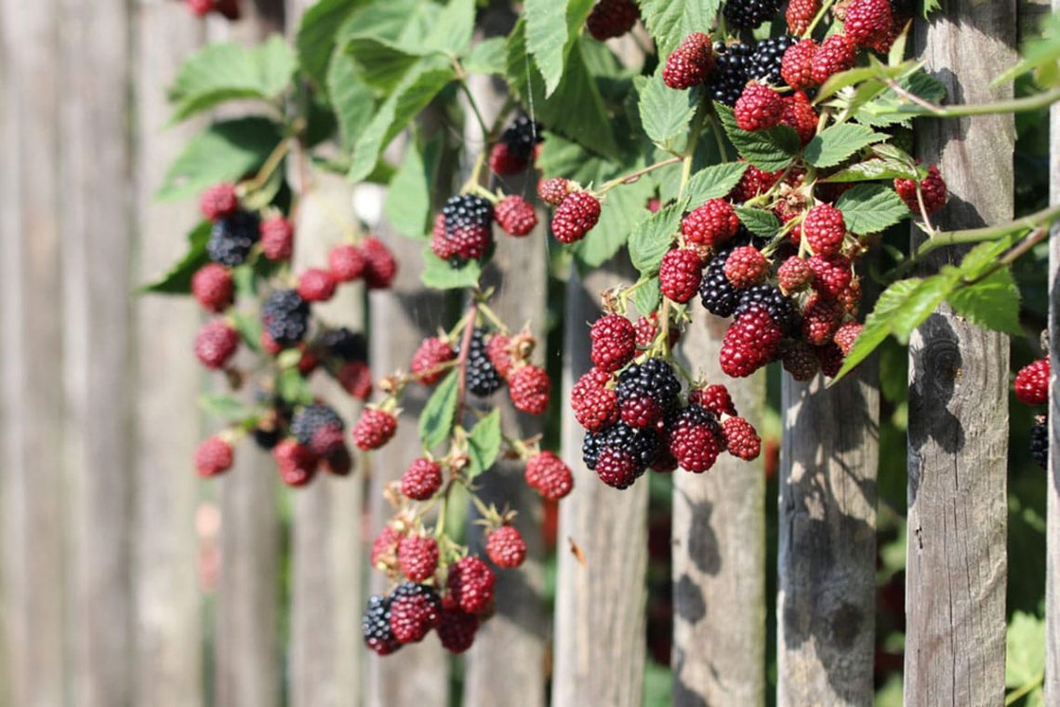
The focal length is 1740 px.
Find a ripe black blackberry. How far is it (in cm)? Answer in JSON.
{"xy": [482, 367], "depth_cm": 54.5}
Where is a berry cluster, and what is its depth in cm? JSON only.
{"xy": [280, 336], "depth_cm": 61.3}
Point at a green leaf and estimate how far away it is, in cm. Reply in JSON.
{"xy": [231, 75], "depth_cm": 66.3}
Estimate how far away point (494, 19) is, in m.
0.618
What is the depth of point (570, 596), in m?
0.605
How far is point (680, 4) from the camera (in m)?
0.490
